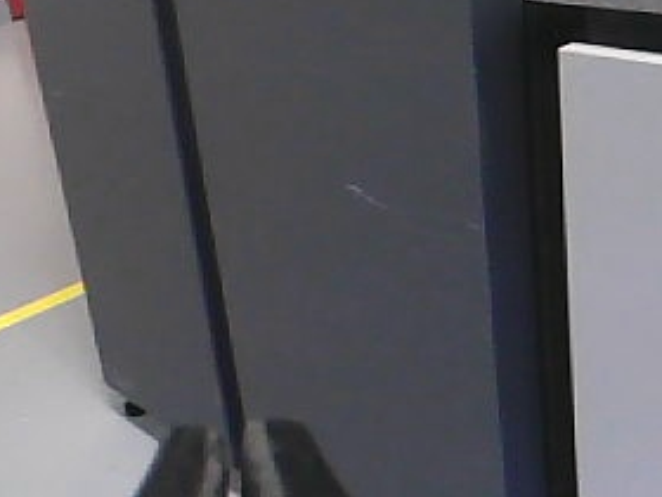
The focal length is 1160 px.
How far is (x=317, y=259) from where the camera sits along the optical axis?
124.8 centimetres

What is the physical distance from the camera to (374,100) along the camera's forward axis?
1.086 metres

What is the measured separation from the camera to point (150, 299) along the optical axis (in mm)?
1576

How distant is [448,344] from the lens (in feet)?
3.711

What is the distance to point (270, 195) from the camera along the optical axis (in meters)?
1.274

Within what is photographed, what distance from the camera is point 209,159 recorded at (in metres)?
1.344

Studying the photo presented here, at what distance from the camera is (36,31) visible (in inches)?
60.87

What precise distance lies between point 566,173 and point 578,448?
0.254 m

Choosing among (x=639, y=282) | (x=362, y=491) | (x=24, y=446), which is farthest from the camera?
(x=24, y=446)

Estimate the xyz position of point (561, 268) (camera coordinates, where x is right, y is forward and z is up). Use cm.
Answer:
(19.8, 103.4, -1.7)

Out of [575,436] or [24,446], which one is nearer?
[575,436]

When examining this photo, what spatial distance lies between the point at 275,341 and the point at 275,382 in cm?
5.9

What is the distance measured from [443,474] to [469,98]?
0.417 meters

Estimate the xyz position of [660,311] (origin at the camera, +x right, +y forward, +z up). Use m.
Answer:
(0.245, 0.906, -0.047)

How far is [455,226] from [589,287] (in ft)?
0.510

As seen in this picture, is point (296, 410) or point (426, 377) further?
point (296, 410)

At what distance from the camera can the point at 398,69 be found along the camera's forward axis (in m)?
1.049

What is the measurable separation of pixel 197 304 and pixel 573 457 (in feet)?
1.792

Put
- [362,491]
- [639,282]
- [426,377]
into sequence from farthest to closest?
[362,491] → [426,377] → [639,282]

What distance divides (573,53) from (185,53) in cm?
55.1

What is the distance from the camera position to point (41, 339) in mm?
2045

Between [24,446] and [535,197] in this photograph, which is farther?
[24,446]

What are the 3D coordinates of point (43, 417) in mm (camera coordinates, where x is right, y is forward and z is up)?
(-451, 1808, -266)
